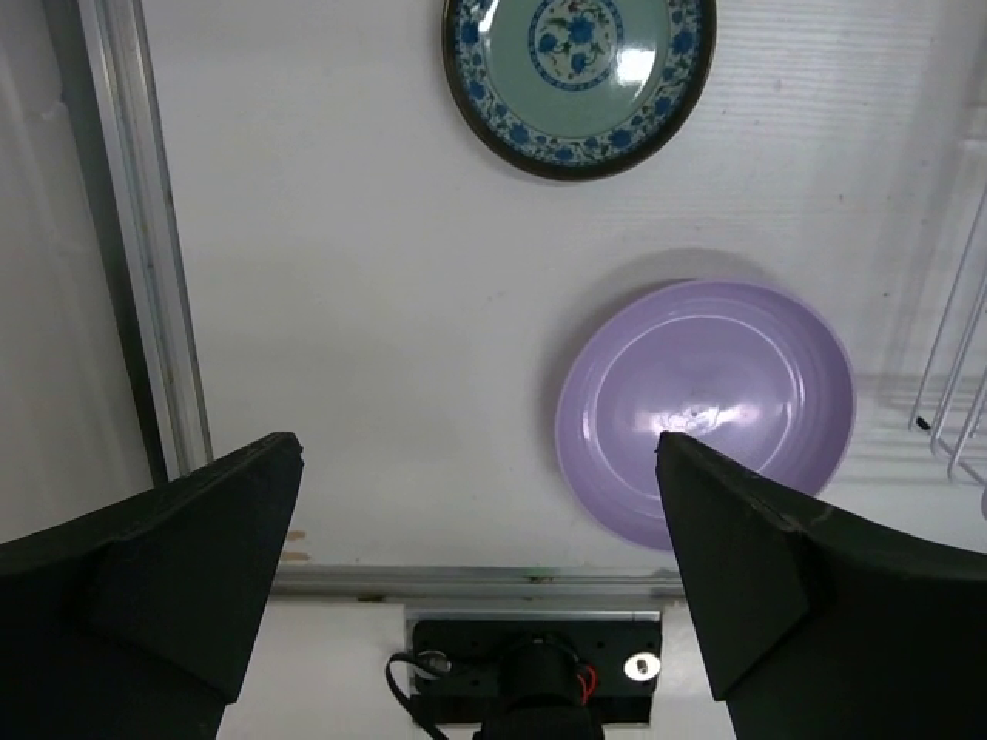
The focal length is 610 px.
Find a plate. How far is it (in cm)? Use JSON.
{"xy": [734, 366], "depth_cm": 40.7}
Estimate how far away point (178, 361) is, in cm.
42.1
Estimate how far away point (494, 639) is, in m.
0.483
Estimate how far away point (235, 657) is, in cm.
11.5
